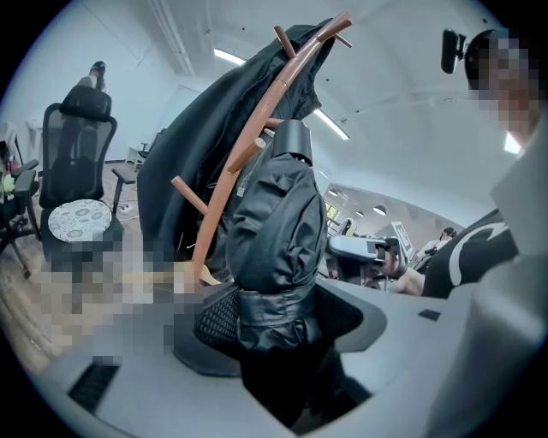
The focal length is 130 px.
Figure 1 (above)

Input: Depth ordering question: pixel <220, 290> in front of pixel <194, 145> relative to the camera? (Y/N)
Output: Y
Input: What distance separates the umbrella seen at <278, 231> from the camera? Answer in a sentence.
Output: The distance from the camera to the umbrella seen at <278, 231> is 3.6 inches.
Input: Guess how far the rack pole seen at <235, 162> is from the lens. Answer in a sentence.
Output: The distance between the camera and the rack pole seen at <235, 162> comes out to 8.2 inches.
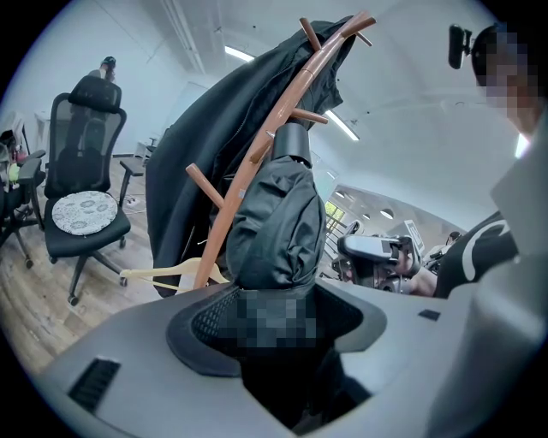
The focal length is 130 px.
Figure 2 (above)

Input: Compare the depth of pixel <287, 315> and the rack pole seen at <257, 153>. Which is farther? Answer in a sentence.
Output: Given pixel <287, 315> and the rack pole seen at <257, 153>, the farther one from the lens is the rack pole seen at <257, 153>.
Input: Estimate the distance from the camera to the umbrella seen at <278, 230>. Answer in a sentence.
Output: The camera sees the umbrella seen at <278, 230> at a depth of 3.0 inches.
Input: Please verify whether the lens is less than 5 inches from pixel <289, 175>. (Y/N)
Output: Y
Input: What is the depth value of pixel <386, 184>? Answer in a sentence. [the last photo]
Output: The camera is separated from pixel <386, 184> by 110.4 inches.
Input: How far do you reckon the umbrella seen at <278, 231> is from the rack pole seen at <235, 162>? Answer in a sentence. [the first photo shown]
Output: The rack pole seen at <235, 162> lies at a distance from the umbrella seen at <278, 231> of about 6.8 inches.
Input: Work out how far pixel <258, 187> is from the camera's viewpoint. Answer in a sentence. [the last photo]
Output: From the lens, pixel <258, 187> is about 3.5 inches away.
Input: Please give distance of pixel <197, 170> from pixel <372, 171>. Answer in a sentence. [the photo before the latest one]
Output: From pixel <197, 170> to pixel <372, 171> it is 171.3 inches.
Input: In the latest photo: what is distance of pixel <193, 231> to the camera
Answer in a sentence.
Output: The picture puts pixel <193, 231> at a depth of 11.0 inches.
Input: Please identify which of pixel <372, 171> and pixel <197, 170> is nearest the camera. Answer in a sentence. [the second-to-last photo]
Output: Of pixel <372, 171> and pixel <197, 170>, the camera is closer to pixel <197, 170>.
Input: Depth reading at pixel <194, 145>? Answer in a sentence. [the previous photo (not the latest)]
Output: Pixel <194, 145> lies at roughly 9.0 inches from the camera.
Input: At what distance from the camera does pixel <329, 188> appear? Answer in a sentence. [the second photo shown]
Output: Pixel <329, 188> is at a depth of 168.8 inches.
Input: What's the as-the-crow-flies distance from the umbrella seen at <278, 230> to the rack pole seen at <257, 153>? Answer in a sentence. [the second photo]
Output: The umbrella seen at <278, 230> and the rack pole seen at <257, 153> are 6.5 inches apart.
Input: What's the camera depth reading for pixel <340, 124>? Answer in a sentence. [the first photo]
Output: Pixel <340, 124> lies at roughly 98.2 inches from the camera.
